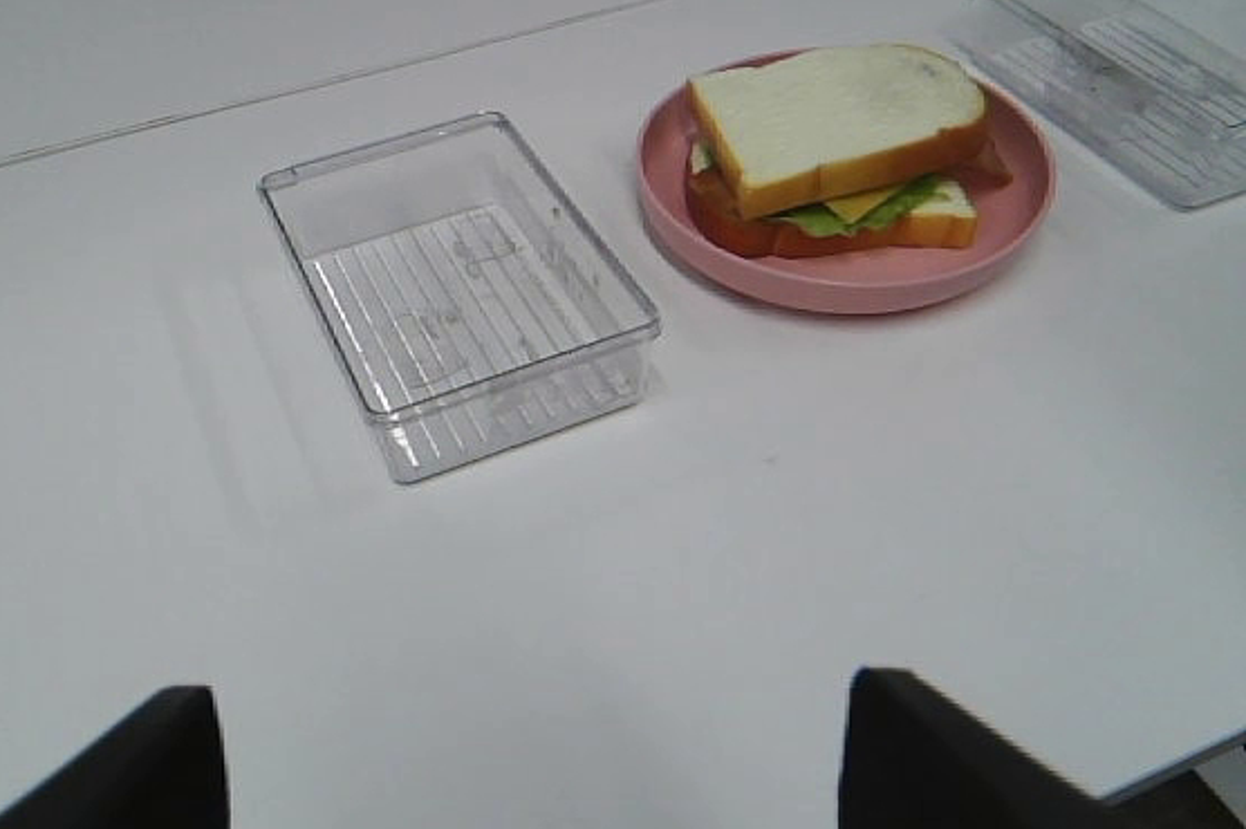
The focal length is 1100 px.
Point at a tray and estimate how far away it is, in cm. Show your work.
Location: (487, 323)
Edges: (333, 343), (589, 225)
Span in pixels = √((589 − 333)² + (343 − 225)²) = 282 px
Real span ≈ 13.7 cm
Distance from the camera = focal length × real span / span in pixels = 1100 × 13.7 / 282 = 53.4 cm
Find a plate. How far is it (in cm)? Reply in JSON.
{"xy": [890, 278], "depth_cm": 54.4}
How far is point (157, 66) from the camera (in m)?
0.73
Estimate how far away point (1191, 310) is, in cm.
52.8
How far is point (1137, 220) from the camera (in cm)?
57.5
